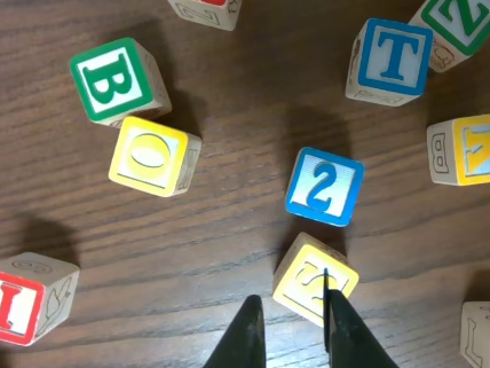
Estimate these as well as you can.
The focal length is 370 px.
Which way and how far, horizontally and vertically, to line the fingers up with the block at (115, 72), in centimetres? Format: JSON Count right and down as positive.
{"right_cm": -7.5, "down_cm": -5.1}
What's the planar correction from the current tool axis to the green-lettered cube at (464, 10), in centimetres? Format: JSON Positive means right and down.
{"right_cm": 7.8, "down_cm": -7.6}
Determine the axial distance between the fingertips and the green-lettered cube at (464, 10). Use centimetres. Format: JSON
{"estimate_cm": 10.9}
